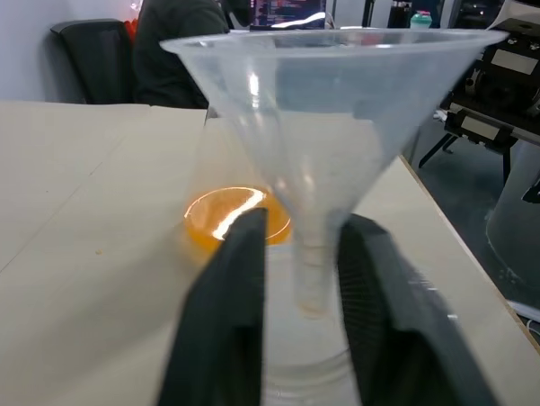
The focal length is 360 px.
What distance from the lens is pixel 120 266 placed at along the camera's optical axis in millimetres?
269

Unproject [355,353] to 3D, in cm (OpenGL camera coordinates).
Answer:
(1.8, -3.2, -7.4)

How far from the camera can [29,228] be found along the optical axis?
0.30 meters

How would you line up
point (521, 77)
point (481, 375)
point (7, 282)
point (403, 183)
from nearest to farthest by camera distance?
1. point (481, 375)
2. point (521, 77)
3. point (7, 282)
4. point (403, 183)

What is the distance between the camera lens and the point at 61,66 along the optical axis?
2.813 feet

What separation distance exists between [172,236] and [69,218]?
0.329ft

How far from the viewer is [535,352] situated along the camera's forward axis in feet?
0.73

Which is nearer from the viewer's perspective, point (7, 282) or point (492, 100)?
point (492, 100)

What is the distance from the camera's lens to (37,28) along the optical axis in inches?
31.21

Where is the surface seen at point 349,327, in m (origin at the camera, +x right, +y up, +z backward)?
(0.018, -0.028, -0.079)

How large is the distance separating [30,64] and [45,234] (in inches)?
27.00

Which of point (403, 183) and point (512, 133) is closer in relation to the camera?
point (512, 133)

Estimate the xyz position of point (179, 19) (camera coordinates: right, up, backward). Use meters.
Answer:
(-0.234, 0.473, -0.906)

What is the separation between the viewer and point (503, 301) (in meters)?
0.26

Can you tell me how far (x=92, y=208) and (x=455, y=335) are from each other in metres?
0.34

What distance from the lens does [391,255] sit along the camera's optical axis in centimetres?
7.1

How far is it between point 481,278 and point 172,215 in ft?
0.87

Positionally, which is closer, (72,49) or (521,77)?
(521,77)

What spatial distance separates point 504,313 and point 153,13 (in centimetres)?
101.5

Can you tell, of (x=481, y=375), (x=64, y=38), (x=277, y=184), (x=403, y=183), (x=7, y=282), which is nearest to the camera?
(x=481, y=375)

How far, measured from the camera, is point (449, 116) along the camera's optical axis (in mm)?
185

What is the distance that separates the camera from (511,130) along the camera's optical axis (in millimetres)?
168

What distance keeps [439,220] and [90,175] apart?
0.36 metres
